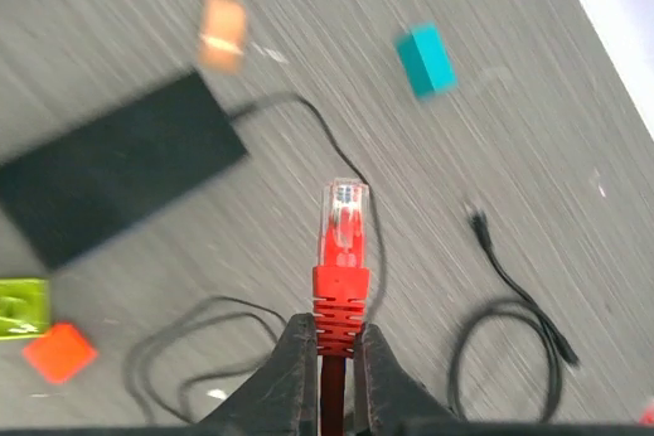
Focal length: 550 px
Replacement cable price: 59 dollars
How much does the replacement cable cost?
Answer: 59 dollars
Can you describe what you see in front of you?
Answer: A gripper is holding a red cable with a clear plastic connector, pointing up the view. Beyond it are a black rectangular device with a cord, a coiled black cable, and a few small colourful items, including teal, orange and green ones. Most of the background is a little blurry.
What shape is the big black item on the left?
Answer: A flat rectangle
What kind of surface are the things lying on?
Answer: They're lying on a grey surface with a streaky, wood-like grain.
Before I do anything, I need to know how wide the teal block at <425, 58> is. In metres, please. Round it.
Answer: Something like 0.03 metres.
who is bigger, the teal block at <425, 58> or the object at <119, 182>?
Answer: my pick is the object at <119, 182>
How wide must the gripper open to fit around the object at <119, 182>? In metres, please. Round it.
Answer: It measures about 0.06 metres.
